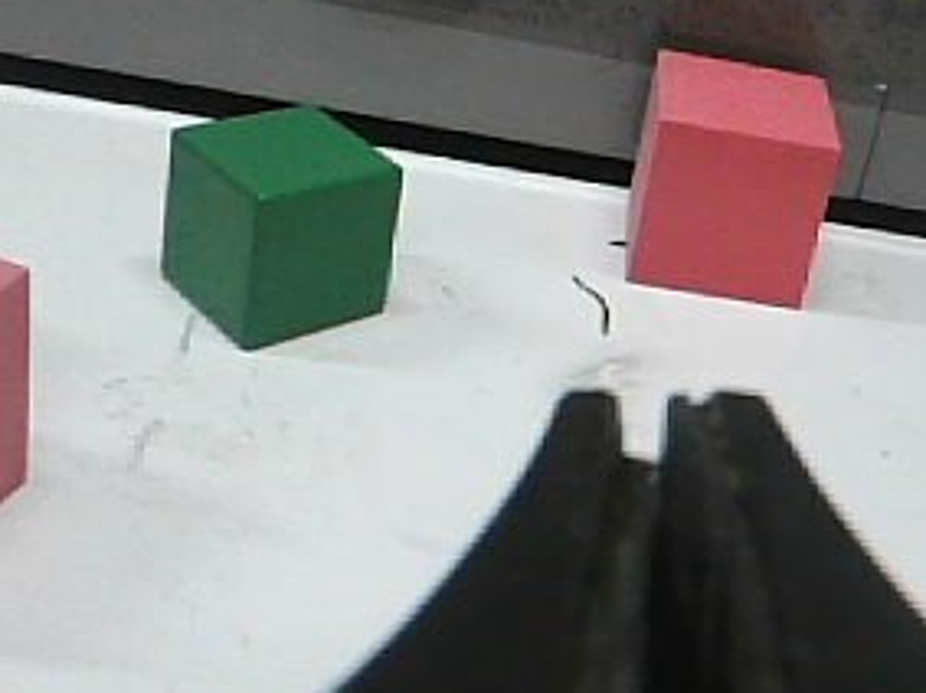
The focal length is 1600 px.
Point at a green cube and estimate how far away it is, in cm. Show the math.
Pixel: (279, 214)
Endpoints: (270, 340), (291, 108)
Apparent span = √((291 − 270)² + (340 − 108)²) = 233 px
Physical span ≈ 6.9 cm
Distance = focal length × physical span ÷ apparent span = 1600 × 6.9 ÷ 233 = 47.4 cm
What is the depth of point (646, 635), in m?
0.097
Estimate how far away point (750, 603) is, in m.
0.088
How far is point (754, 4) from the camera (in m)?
0.559
